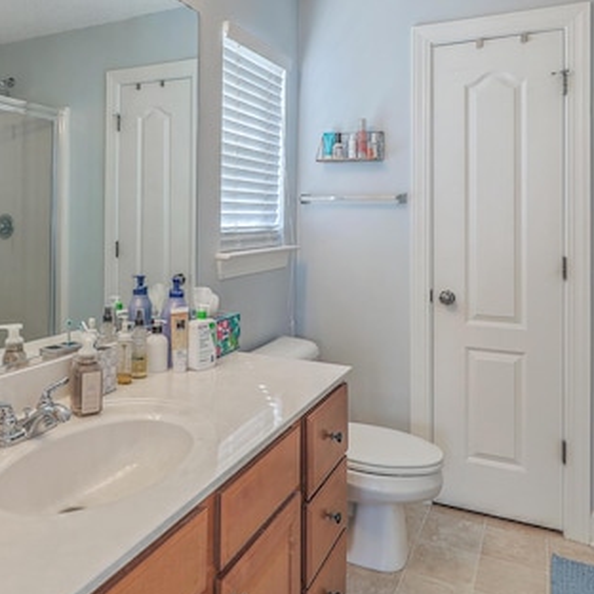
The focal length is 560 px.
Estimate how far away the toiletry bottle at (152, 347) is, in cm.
164.6
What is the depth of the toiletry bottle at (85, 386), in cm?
130.6
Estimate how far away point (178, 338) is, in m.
1.67
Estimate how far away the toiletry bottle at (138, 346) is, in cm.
158.4
